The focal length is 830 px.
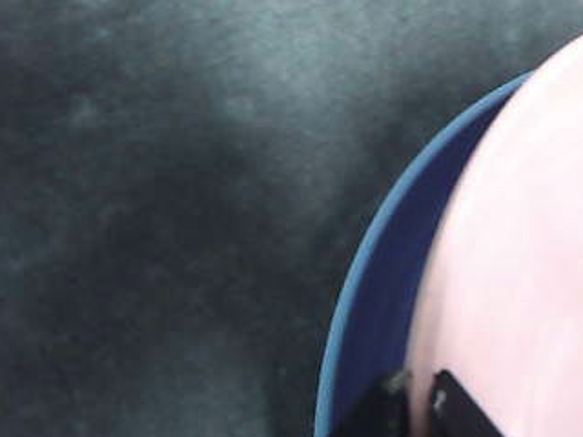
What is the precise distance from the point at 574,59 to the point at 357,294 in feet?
0.240

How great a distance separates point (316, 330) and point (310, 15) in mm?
83

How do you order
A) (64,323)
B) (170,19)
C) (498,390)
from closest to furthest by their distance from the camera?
(498,390), (64,323), (170,19)

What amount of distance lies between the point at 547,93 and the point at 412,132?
65mm

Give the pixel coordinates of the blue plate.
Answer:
[376,310]

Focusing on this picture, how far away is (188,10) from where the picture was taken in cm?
21.4

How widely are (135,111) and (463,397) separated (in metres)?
0.121

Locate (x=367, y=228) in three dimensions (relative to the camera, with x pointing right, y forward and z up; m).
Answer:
(0.019, 0.205, -0.003)

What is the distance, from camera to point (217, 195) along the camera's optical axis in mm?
201

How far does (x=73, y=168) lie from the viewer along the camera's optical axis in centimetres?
19.8

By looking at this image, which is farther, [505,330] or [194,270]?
[194,270]

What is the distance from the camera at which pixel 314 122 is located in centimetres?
21.1

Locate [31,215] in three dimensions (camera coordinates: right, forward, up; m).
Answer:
(-0.056, 0.194, 0.001)

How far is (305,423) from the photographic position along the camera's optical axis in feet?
0.623

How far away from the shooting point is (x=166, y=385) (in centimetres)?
18.8

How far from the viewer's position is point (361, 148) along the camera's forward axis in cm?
21.1

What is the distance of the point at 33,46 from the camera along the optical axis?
8.05 inches

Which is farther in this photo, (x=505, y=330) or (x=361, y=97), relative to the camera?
(x=361, y=97)
